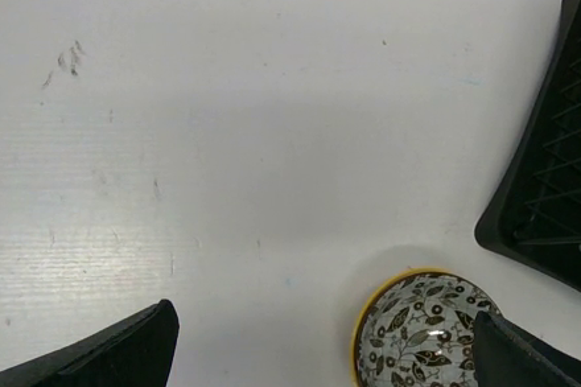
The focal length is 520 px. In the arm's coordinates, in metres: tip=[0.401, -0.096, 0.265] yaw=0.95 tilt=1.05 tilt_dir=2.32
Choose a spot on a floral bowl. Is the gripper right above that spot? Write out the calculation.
Floral bowl: pixel (412, 344)
Going straight down, the gripper lands at: (225, 323)
Gap right in the picture: about 0.143 m
Gap up in the picture: about -0.014 m
Picture right, in the arm's axes = (cos(yaw), sin(yaw)) = (cos(0.95), sin(0.95)) = (0.582, 0.813)
Picture up, in the arm's axes = (-sin(yaw), cos(yaw)) = (-0.813, 0.582)
Move = gap right * picture right + gap up * picture up = 0.143 * (0.582, 0.813) + (-0.014) * (-0.813, 0.582) = (0.095, 0.108) m
New position = tip + move = (0.401, -0.096) + (0.095, 0.108) = (0.496, 0.012) m
Distance to move = sqrt(0.095^2 + 0.108^2) = 0.144 m
Lined up (within 0.02 m)? 0.144 >= 0.02, so no
